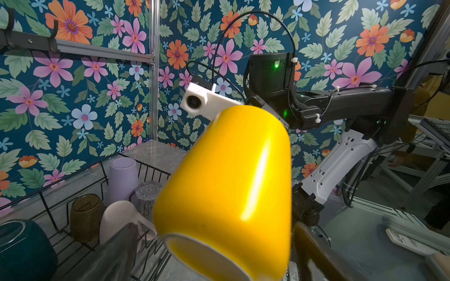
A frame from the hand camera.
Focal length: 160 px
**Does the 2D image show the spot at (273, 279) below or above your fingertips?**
below

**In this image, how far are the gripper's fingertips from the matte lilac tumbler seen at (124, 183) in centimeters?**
39.2 cm

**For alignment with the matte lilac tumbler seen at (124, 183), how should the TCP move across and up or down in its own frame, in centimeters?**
23.2 cm to the left / 18.1 cm down

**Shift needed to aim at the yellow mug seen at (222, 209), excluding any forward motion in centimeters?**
0.4 cm to the right / 3.1 cm up

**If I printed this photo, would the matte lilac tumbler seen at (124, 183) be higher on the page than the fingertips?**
yes

